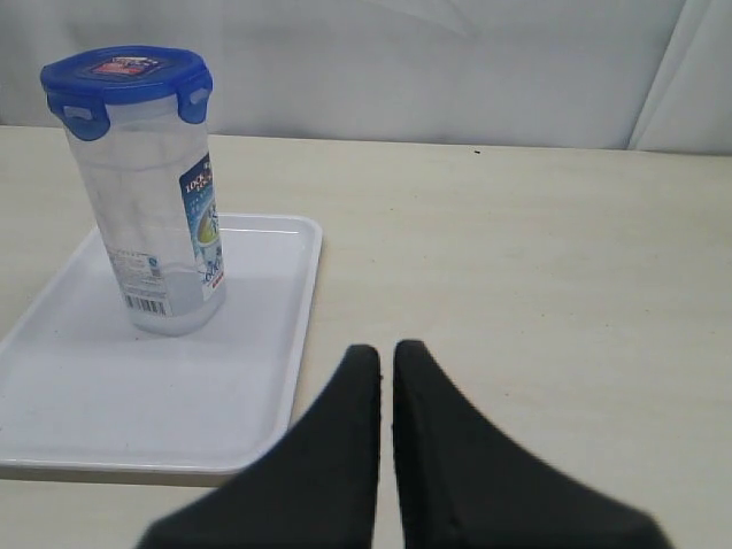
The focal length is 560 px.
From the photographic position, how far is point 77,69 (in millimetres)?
309

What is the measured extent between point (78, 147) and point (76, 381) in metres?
0.151

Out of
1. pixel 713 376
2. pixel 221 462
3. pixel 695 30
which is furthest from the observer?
pixel 695 30

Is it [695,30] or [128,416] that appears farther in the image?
[695,30]

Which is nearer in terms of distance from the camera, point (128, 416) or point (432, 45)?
point (128, 416)

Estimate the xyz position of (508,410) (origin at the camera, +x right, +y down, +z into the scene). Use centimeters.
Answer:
(8.8, 8.4, 35.6)

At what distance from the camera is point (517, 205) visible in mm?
570

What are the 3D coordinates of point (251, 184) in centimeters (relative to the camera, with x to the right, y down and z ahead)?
(-12.0, -9.4, 58.8)

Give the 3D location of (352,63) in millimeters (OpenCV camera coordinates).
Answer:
(-16, -243, 645)

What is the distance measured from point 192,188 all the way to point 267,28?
0.361 metres

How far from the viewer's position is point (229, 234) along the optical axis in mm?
507

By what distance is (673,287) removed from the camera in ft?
1.527

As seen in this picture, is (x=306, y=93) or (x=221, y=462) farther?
(x=306, y=93)

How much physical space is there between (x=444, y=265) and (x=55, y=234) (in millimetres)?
338

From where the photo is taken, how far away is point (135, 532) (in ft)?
0.951

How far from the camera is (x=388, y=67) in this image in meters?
0.645

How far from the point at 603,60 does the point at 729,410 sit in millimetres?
415

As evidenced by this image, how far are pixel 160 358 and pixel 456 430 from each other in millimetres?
339

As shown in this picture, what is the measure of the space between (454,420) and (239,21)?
638 millimetres

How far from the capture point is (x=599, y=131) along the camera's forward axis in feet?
2.224

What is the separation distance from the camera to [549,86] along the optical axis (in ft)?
2.119

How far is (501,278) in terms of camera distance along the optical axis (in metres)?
0.468

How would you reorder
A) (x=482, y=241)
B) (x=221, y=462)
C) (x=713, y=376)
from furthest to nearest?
(x=482, y=241)
(x=713, y=376)
(x=221, y=462)
